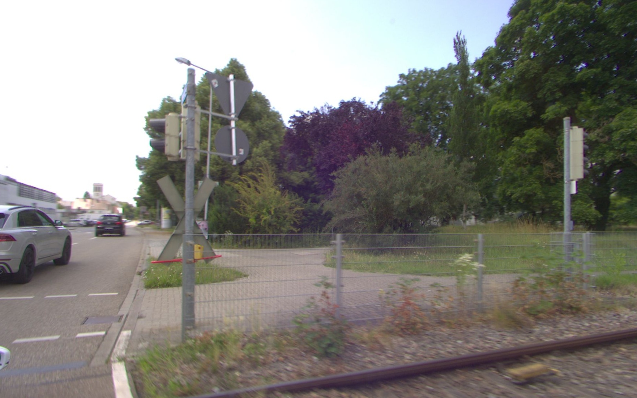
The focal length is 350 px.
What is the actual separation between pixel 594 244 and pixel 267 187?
14315 mm

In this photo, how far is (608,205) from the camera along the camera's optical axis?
2120cm

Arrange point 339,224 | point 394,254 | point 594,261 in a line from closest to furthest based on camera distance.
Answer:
point 594,261, point 394,254, point 339,224

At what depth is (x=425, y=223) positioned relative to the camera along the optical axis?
509 inches

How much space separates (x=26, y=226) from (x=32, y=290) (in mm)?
1835

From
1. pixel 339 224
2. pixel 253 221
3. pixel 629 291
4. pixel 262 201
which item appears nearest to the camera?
pixel 629 291

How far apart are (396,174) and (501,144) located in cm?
1588

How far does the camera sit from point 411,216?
1309 centimetres

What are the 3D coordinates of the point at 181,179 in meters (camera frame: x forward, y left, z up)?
(32.23, 12.30, 1.63)

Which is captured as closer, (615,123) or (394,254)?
(394,254)

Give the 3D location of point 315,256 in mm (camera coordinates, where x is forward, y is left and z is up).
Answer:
(13691, 126, -2142)

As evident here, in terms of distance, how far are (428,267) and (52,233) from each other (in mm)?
10466

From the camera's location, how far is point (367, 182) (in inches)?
530

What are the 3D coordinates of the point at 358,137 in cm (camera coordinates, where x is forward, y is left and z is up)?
(2006, -225, 329)

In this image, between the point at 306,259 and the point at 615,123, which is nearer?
the point at 306,259

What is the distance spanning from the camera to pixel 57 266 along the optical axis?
10.3m

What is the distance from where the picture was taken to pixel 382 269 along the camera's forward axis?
10316 mm

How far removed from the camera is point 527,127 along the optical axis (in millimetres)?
24099

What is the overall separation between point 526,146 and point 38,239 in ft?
71.0

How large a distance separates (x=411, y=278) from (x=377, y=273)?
1083 millimetres

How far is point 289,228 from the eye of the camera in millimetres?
18092

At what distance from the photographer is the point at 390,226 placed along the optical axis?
12724 mm

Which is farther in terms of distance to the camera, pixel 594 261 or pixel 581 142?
pixel 581 142
